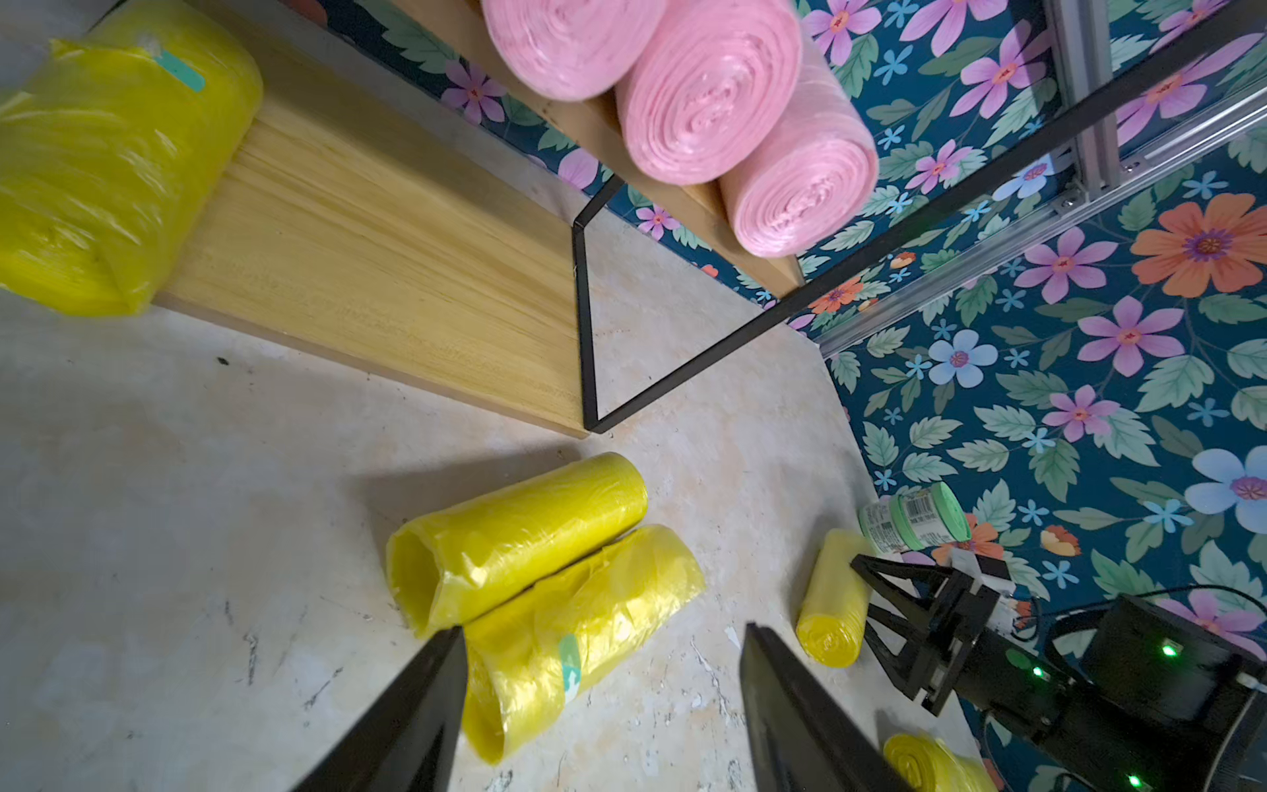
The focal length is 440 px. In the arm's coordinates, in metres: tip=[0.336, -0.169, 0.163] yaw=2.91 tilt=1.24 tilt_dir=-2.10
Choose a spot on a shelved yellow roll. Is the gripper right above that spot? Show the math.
Shelved yellow roll: at (833, 608)
Where the gripper would land: (382, 706)
Gap right in the picture ≈ 0.349 m
Gap up in the picture ≈ 0.082 m
Picture right, in the arm's axes = (cos(yaw), sin(yaw)) = (cos(2.91), sin(2.91)) = (-0.973, 0.230)
Picture up, in the arm's axes = (-sin(yaw), cos(yaw)) = (-0.230, -0.973)
Move = gap right × picture right + gap up × picture up = 0.349 × (-0.973, 0.230) + 0.082 × (-0.230, -0.973) = (-0.358, 0.000) m
Target = tip + move = (0.336, -0.169) + (-0.358, 0.000) = (-0.022, -0.169) m
Length of the move = √((-0.358)² + 0.000²) = 0.358 m
Lined up (within 0.02 m)? 0.358 ≥ 0.02, so no
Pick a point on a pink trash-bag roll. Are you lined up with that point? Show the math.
Pink trash-bag roll: at (802, 183)
Where the gripper would land: (382, 706)
Gap right in the picture ≈ 0.034 m
Gap up in the picture ≈ 0.132 m
Picture right, in the arm's axes = (cos(yaw), sin(yaw)) = (cos(2.91), sin(2.91)) = (-0.973, 0.230)
Picture up, in the arm's axes = (-sin(yaw), cos(yaw)) = (-0.230, -0.973)
Move = gap right × picture right + gap up × picture up = 0.034 × (-0.973, 0.230) + 0.132 × (-0.230, -0.973) = (-0.063, -0.121) m
Target = tip + move = (0.336, -0.169) + (-0.063, -0.121) = (0.273, -0.290) m
Length of the move = √((-0.063)² + (-0.121)²) = 0.136 m
Lined up (within 0.02 m)? 0.136 ≥ 0.02, so no
